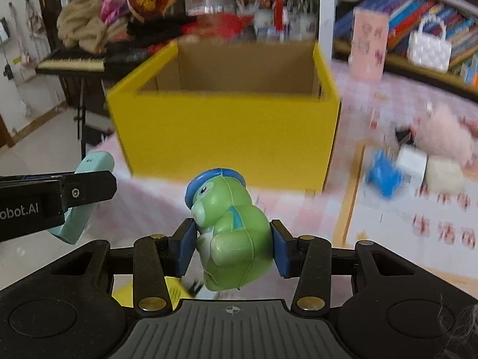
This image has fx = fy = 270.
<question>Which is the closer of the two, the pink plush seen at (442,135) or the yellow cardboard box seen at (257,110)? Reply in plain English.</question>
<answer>The yellow cardboard box is closer.</answer>
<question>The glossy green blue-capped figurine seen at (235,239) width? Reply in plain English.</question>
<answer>About 3.4 cm across.</answer>
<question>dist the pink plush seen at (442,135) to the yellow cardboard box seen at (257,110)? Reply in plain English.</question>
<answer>I'd say 27.4 cm.</answer>
